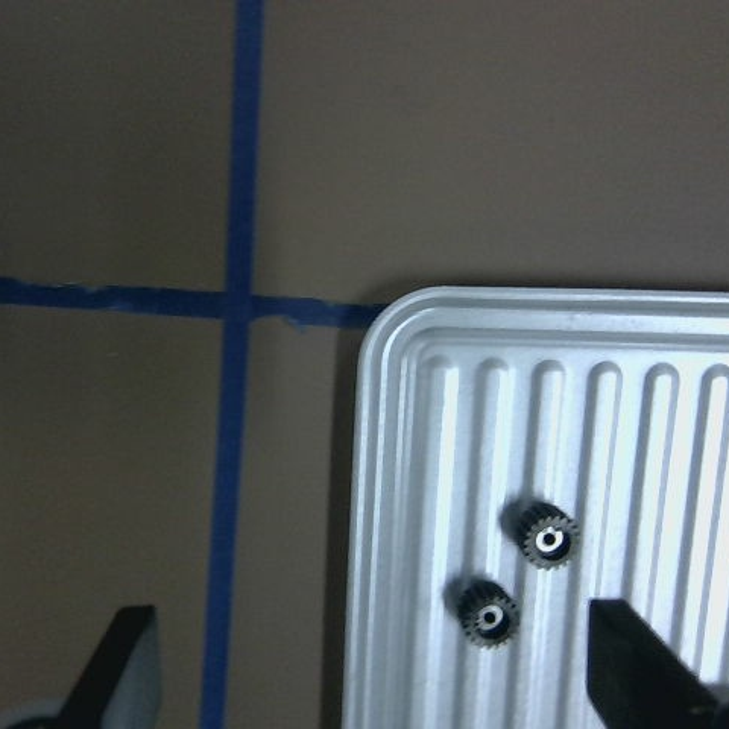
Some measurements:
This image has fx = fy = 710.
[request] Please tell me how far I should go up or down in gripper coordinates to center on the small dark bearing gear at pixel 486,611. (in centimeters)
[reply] down 4.5 cm
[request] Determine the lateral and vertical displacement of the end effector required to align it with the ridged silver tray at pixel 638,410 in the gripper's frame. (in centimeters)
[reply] right 10.7 cm and up 2.9 cm
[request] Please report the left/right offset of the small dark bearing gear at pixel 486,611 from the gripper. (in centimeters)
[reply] right 5.1 cm
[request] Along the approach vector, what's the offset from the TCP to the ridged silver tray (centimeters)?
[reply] 10.4 cm
